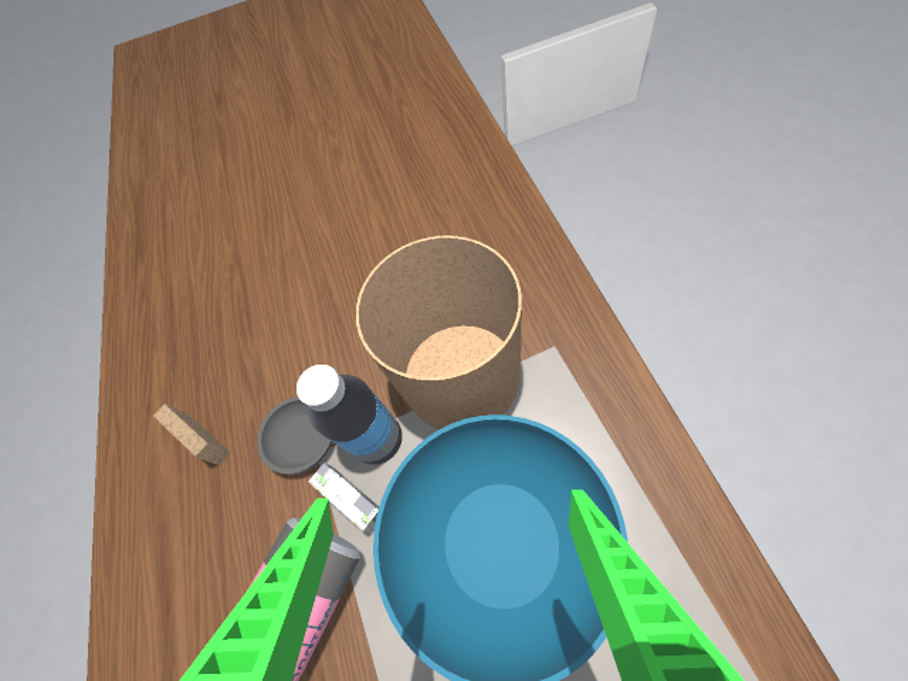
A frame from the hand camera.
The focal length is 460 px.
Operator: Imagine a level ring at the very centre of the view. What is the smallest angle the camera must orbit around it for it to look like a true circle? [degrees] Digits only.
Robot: 28
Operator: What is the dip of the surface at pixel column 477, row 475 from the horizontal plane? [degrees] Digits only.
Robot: 45
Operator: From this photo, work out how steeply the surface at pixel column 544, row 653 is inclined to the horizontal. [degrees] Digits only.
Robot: 67
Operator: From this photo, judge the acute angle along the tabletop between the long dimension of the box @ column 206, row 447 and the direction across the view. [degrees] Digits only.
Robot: 36
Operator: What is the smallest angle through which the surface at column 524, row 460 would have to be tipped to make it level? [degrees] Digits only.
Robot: 54
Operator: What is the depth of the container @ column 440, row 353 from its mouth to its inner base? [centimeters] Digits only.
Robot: 14
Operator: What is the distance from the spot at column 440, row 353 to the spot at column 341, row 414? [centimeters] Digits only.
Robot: 16
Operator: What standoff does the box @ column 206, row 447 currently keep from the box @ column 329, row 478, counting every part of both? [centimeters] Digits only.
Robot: 10
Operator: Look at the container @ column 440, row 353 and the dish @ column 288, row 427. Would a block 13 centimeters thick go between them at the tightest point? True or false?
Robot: false
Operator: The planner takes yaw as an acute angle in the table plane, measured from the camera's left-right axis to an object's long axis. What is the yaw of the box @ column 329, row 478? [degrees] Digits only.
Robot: 37
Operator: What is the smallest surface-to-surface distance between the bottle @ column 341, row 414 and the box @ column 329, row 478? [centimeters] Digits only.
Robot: 2
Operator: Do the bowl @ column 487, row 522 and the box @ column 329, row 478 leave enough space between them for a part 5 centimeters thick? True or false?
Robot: false
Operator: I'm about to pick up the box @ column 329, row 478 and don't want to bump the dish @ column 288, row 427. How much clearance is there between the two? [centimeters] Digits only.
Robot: 1
